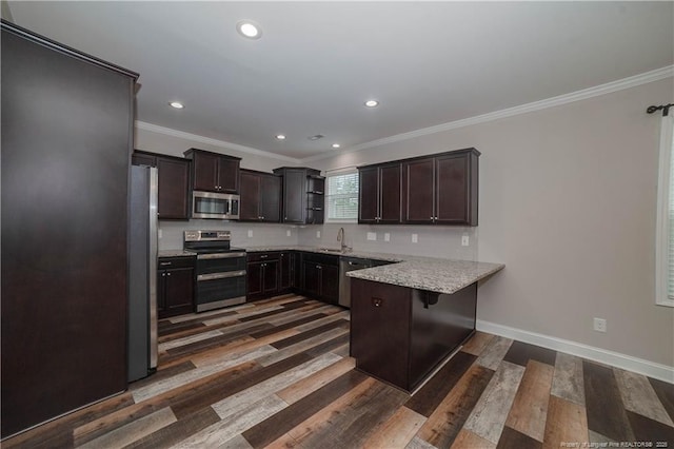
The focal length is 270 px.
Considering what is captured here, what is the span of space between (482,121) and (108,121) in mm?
3909

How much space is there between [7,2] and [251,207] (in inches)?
134

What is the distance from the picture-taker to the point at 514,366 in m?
2.61

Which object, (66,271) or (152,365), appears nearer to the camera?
(66,271)

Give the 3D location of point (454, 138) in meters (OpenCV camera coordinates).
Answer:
(1.63, -1.19, 3.79)

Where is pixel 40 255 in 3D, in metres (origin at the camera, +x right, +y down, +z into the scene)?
(-1.88, 0.20, 1.72)

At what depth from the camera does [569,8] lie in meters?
1.77

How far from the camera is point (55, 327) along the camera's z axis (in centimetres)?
178

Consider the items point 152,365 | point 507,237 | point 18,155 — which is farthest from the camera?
point 507,237

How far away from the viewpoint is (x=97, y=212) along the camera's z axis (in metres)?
1.92

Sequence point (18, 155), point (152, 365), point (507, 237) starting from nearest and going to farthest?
point (18, 155), point (152, 365), point (507, 237)

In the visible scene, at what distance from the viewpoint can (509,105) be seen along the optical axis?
3.21 meters

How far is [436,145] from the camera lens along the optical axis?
3957mm

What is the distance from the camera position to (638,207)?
255 centimetres

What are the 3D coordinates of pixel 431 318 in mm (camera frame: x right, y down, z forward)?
(845, 845, 2438)

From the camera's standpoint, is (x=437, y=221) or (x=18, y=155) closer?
(x=18, y=155)

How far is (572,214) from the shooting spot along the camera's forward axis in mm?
2893

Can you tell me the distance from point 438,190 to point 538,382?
219cm

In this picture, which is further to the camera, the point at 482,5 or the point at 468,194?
the point at 468,194

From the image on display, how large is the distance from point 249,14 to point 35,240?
2.01 m

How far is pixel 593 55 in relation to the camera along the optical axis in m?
2.24

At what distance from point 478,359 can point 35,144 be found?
12.8 feet

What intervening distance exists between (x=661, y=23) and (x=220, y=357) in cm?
440
